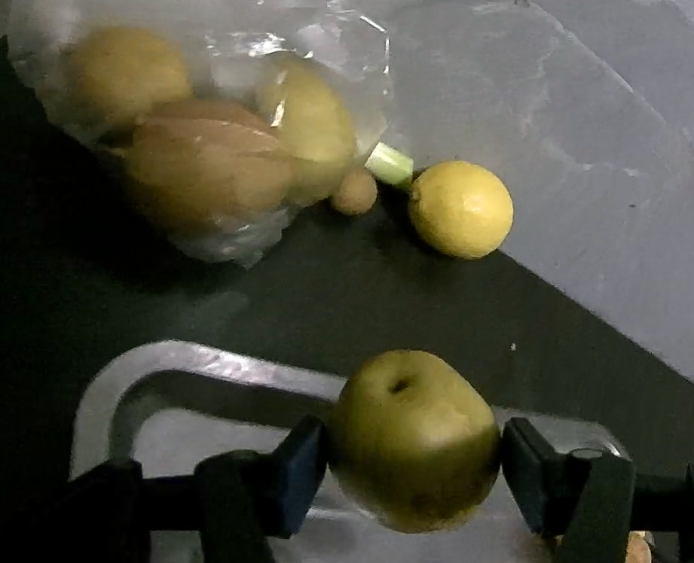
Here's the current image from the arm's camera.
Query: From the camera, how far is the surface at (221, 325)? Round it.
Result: Somewhere near 24 cm.
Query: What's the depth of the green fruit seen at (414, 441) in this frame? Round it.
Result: Somewhere near 13 cm.
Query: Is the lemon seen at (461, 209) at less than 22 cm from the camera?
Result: no
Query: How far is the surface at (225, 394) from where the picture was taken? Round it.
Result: The camera is 21 cm from the surface at (225, 394).
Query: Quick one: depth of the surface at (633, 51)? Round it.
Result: Somewhere near 27 cm.
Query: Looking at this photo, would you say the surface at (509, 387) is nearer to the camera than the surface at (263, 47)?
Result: no
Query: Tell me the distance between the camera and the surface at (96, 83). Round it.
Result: Somewhere near 21 cm.
